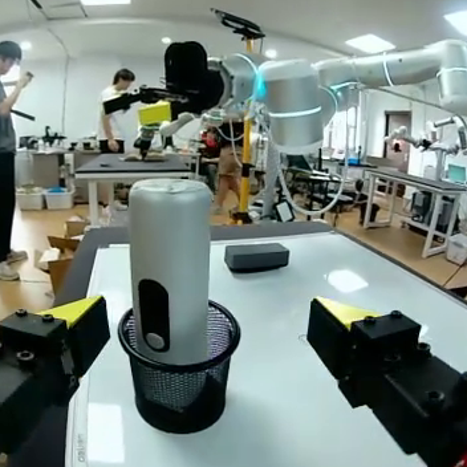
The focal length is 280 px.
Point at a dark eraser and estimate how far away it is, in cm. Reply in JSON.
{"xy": [243, 258], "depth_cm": 46.4}
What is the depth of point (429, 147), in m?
2.687
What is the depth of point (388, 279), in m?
0.443
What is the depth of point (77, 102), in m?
4.499
